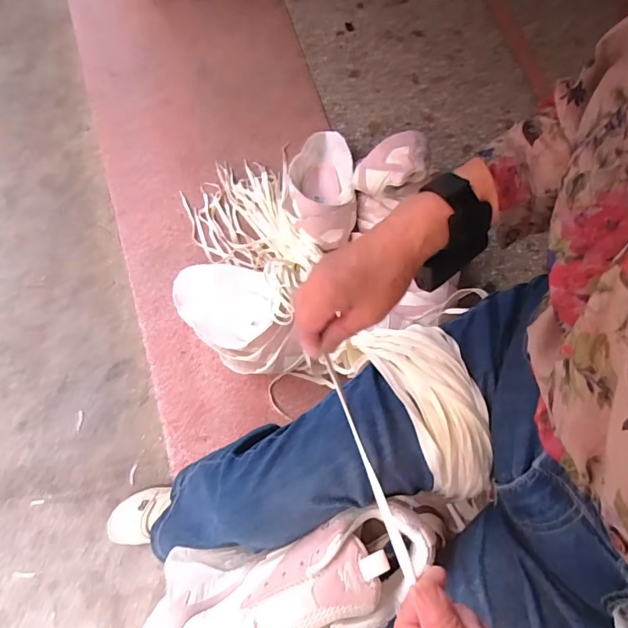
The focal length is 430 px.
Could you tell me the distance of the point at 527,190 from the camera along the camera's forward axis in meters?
0.302

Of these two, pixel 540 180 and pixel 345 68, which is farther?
pixel 345 68

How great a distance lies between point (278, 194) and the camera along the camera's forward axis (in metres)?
0.971

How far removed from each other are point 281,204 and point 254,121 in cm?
25.5

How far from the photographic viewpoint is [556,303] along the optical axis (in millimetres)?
277

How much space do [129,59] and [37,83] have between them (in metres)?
0.214

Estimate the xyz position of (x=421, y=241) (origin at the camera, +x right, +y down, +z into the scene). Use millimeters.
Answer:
(80, -52, 309)

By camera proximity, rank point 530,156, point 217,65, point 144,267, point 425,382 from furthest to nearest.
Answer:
point 217,65, point 144,267, point 425,382, point 530,156

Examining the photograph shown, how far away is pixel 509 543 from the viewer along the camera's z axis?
0.373m

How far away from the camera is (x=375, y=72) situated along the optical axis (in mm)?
1108

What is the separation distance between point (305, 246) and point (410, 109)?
48.3cm

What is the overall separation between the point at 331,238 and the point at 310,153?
0.741ft

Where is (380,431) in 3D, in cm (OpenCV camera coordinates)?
(6.2, 10.7, 38.8)

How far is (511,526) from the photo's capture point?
37.8 centimetres

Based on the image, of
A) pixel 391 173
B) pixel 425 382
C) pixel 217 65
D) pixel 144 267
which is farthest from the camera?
pixel 217 65

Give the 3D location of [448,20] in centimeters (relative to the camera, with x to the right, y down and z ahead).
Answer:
(37.2, -79.4, 117.0)

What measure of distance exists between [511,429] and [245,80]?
3.459 ft

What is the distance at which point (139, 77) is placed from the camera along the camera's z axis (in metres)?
1.107

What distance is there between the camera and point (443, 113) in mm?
1064

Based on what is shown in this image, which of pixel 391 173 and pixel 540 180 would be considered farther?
pixel 391 173

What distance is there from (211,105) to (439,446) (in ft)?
3.234

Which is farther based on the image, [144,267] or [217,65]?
[217,65]

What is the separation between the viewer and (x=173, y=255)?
94.2 centimetres
